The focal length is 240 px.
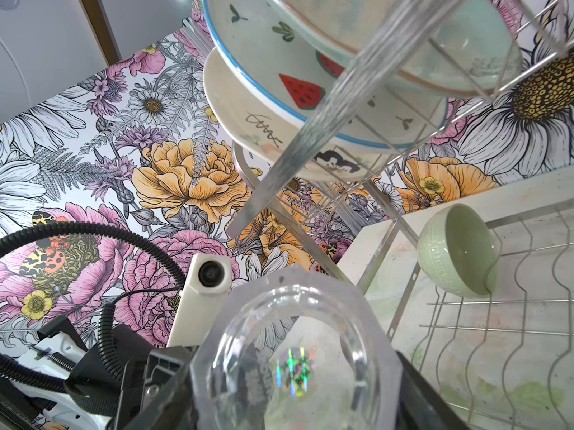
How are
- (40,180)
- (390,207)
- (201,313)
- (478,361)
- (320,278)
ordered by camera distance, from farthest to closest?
(40,180) → (390,207) → (478,361) → (201,313) → (320,278)

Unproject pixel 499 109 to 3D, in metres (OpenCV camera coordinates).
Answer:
(0.402, -0.186, 0.447)

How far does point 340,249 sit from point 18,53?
47.35 inches

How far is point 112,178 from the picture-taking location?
0.74 meters

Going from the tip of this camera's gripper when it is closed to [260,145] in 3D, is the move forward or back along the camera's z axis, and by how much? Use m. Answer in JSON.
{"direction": "forward", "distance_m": 0.113}

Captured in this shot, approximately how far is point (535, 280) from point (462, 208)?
0.433 feet

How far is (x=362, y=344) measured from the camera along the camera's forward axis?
0.08 meters

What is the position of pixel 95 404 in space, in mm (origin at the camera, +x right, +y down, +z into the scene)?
(-158, 147, 200)

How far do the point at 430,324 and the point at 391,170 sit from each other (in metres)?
0.45

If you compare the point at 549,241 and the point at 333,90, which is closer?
the point at 333,90

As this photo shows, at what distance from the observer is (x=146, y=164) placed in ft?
2.54

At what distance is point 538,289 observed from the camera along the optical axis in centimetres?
29.6

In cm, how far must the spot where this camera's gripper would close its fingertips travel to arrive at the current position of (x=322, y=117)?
9.4

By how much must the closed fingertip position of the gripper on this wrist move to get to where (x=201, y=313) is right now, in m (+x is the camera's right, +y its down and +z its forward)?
(-0.076, 0.024, 0.114)

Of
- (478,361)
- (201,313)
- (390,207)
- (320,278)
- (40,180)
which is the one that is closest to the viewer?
(320,278)

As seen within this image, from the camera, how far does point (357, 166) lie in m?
0.20

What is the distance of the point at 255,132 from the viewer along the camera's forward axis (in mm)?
213

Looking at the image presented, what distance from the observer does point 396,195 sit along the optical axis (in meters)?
0.76

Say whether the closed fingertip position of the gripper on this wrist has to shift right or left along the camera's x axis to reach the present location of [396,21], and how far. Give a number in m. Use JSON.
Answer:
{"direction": "right", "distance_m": 0.028}

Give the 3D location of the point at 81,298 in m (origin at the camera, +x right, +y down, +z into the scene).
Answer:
(-0.549, 0.209, 0.661)

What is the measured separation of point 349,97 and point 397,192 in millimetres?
742

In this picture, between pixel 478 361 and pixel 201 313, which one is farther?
pixel 478 361

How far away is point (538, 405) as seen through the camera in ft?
0.71

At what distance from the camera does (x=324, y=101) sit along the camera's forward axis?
0.10 metres

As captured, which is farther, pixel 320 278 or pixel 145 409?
pixel 320 278

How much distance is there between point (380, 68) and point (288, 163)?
62 millimetres

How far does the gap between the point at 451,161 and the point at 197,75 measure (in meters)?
0.85
